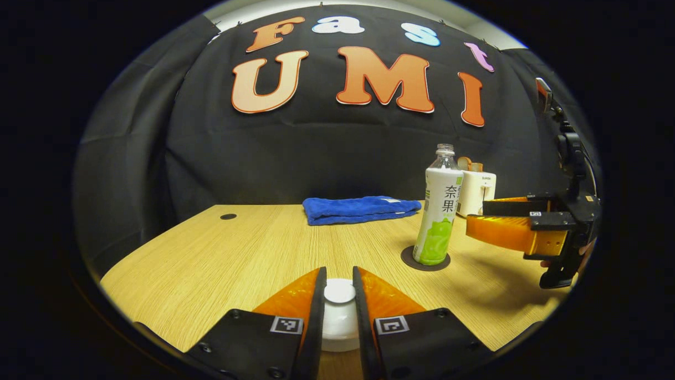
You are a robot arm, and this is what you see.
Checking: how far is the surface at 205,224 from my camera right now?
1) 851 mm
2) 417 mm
2)

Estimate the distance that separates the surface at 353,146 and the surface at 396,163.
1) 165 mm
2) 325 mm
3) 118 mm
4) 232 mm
1)

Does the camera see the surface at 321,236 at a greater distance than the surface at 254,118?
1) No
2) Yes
1)

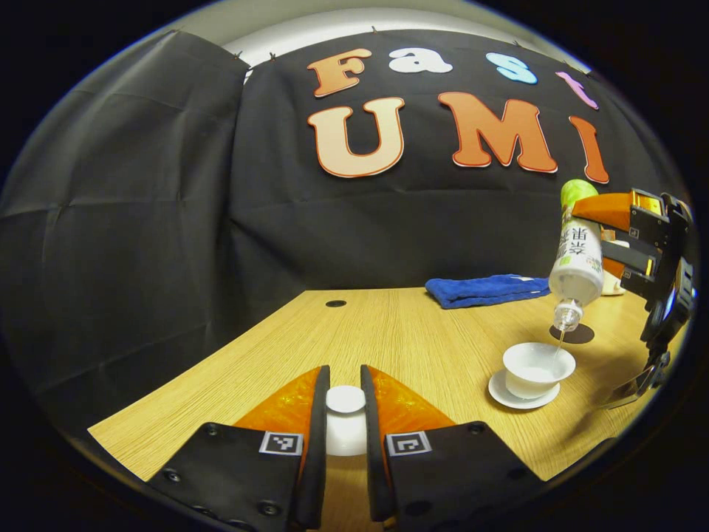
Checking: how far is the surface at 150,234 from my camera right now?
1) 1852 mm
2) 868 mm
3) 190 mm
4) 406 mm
4)

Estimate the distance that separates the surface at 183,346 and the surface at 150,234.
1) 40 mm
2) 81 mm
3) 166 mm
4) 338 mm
4)

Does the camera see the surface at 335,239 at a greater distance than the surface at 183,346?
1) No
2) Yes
2)

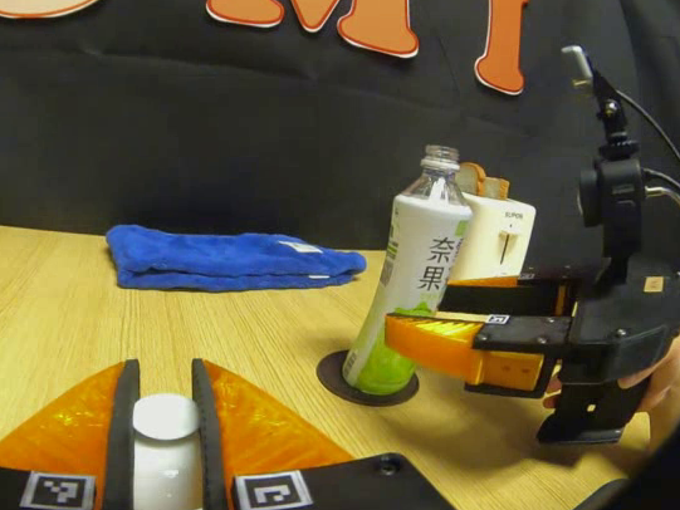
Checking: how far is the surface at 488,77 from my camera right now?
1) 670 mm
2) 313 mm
1)

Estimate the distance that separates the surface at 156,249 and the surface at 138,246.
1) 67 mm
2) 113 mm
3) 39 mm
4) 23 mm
4)

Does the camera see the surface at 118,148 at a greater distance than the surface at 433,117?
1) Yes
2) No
2)

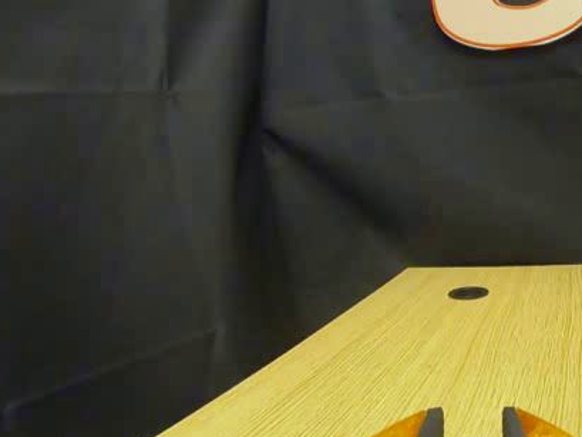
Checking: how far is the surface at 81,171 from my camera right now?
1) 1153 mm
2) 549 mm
2)

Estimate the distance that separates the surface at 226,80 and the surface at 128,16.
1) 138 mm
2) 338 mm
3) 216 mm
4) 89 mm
3)

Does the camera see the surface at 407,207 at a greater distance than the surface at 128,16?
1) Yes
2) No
1)

